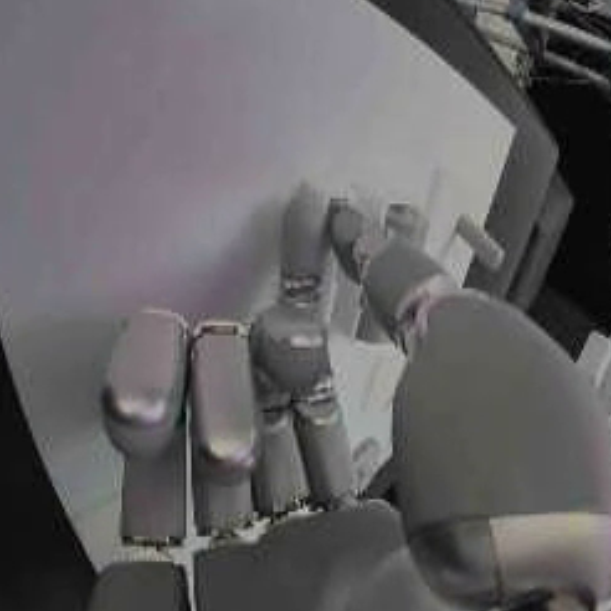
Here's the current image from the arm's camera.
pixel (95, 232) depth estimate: 8.9 centimeters
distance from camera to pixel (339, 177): 14.5 centimeters
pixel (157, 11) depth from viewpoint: 7.4 centimeters
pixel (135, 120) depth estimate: 8.4 centimeters
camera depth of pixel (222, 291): 13.1 centimeters
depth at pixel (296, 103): 11.6 centimeters
